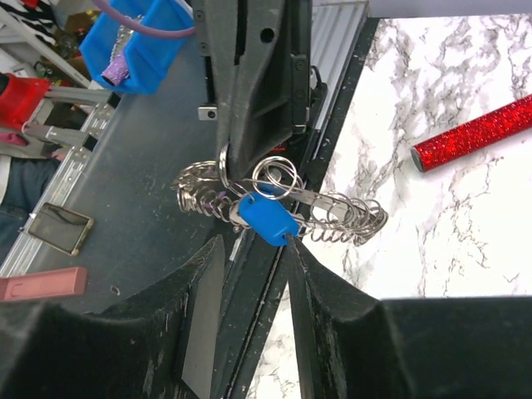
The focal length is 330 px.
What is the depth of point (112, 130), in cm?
73.2
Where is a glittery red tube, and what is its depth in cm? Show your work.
Position in the image: (510, 120)
Edges: (469, 121), (481, 148)
Span in the image = √((481 − 469)² + (148 − 121)²) = 30 px
Actual span ≈ 3.7 cm
Depth = focal length × actual span / span in the image = 330 × 3.7 / 30 = 40.7 cm
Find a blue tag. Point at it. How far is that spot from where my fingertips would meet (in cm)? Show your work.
Where the fingertips would meet: pixel (254, 244), depth ≈ 14.9 cm
Blue tag: pixel (267, 216), depth ≈ 16.6 cm
Ahead = object depth − fingertip depth = 16.6 − 14.9 = 1.7 cm
Right of the fingertips ≈ 0.6 cm
Down from the fingertips ≈ -1.2 cm
Total distance = √(ahead² + right² + down²) = √(1.7² + 0.6² + (-1.2)²) = 2.2 cm
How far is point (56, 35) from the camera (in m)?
1.693
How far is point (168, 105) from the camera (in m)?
0.694
